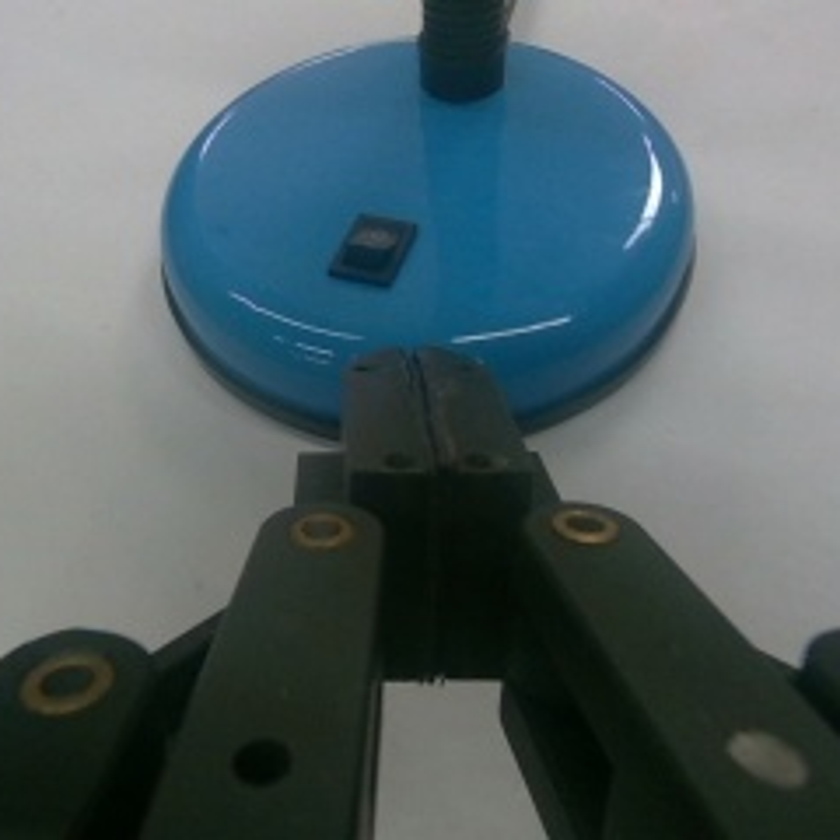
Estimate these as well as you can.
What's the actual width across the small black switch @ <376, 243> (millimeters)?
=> 14 mm wide.
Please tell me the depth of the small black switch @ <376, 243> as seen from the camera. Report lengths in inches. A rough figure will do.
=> Approximately 7 in.
